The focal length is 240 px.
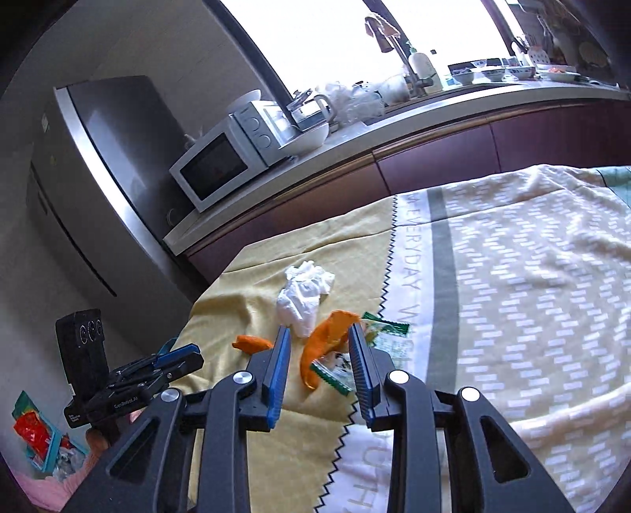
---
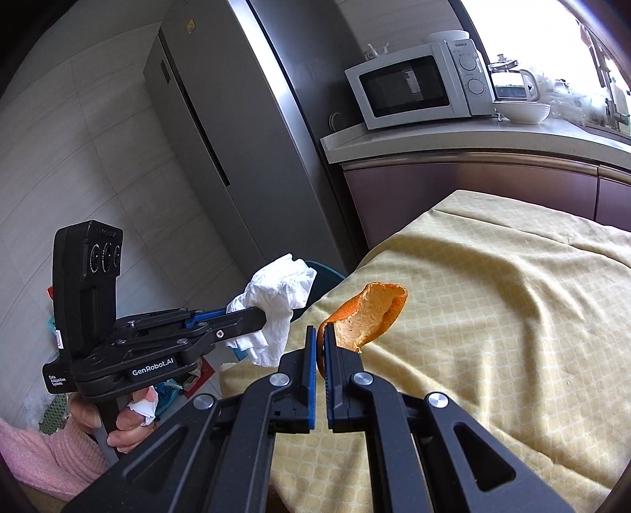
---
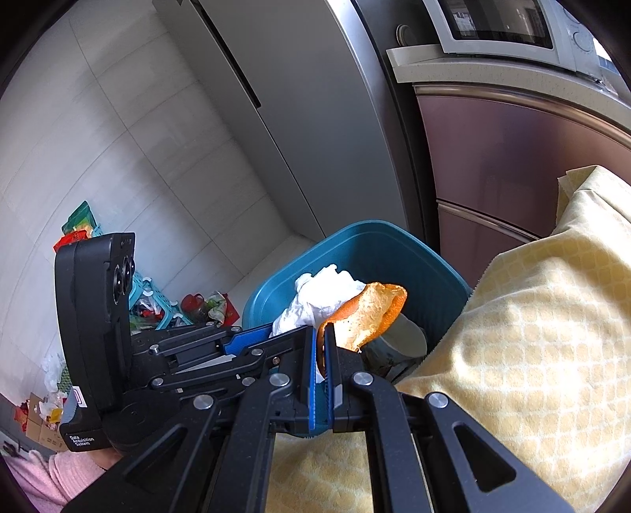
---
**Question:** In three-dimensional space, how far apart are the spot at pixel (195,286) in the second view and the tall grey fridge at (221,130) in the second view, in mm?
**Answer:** 979

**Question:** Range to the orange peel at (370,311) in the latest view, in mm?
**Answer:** 137

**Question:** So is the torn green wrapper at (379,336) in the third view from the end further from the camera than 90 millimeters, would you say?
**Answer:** Yes

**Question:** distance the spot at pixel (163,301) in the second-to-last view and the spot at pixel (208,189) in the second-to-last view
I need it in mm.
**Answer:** 718

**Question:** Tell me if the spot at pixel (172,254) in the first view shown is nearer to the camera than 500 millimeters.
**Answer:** No

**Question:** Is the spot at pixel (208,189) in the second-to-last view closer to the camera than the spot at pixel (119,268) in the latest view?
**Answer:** No

